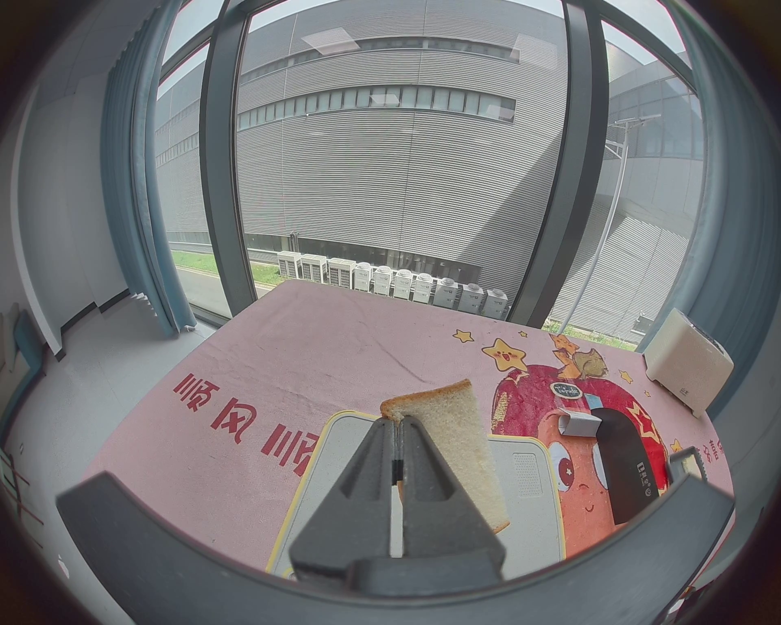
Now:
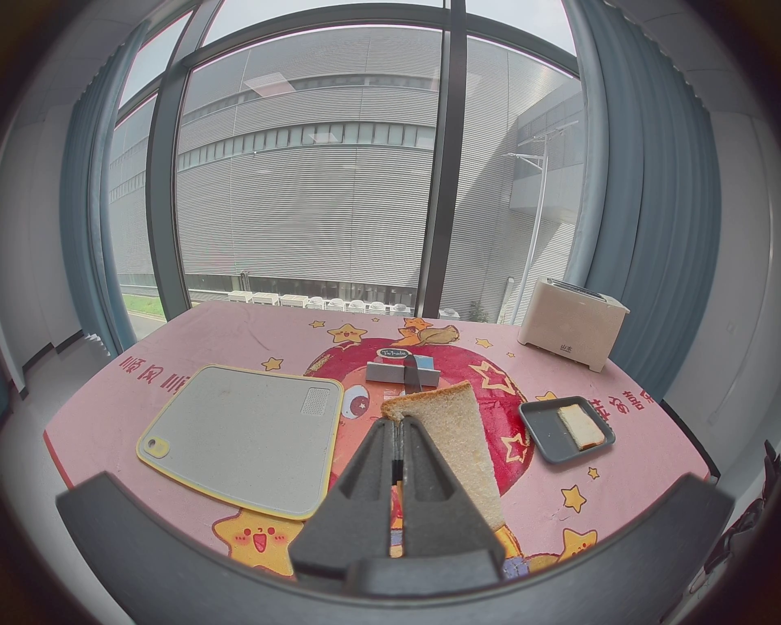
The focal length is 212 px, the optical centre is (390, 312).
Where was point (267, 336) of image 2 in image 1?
[409, 354]
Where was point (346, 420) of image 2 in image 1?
[562, 495]
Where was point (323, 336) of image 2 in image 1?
[480, 357]
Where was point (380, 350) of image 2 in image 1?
[553, 386]
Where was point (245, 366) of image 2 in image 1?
hidden
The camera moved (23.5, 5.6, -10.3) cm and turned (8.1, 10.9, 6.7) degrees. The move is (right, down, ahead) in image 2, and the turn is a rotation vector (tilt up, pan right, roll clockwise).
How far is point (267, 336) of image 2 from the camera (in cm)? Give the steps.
Same point in image 1: (409, 354)
Lens distortion: too large to triangulate
Depth by eye ≈ 40.5 cm
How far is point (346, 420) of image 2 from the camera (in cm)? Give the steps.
Same point in image 1: (562, 495)
Lens distortion: too large to triangulate
Depth by eye ≈ 25.1 cm
